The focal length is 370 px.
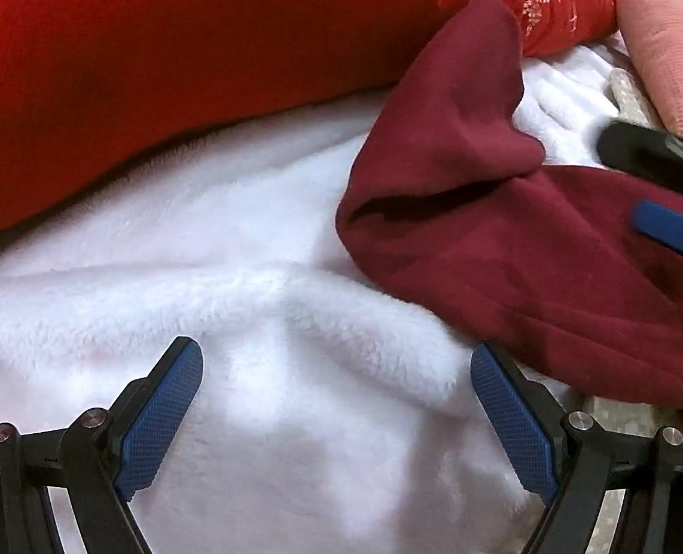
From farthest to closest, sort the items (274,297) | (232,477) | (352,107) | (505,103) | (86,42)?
(352,107) → (505,103) → (274,297) → (232,477) → (86,42)

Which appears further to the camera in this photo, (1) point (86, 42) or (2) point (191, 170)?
(2) point (191, 170)

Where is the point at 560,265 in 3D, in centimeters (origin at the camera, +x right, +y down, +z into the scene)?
(8.9, -0.3, 13.1)

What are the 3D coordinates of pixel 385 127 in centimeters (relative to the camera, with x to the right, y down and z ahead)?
(1.5, -5.1, 11.8)

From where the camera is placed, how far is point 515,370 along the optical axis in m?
0.093

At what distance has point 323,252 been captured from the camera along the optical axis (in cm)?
14.1

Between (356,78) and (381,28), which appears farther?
(356,78)

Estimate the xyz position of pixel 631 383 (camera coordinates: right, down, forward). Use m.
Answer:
(0.111, 0.044, 0.105)

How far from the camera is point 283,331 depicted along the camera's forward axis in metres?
0.118

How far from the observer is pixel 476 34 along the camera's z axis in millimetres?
118

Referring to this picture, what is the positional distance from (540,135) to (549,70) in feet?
0.453

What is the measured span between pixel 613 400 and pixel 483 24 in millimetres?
160

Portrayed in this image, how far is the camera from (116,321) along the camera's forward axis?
104 mm

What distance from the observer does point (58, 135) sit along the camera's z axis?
8.2 cm

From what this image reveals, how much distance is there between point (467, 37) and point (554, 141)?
10.7 centimetres

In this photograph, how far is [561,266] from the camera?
13.1cm

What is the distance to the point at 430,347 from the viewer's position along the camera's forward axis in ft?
0.396

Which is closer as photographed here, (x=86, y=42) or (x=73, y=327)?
(x=86, y=42)

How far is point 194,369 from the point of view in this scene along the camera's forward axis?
0.104 metres

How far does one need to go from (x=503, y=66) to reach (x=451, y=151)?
0.061 meters

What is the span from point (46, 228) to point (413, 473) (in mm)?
168

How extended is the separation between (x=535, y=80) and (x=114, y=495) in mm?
353

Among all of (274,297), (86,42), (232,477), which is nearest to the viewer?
(86,42)
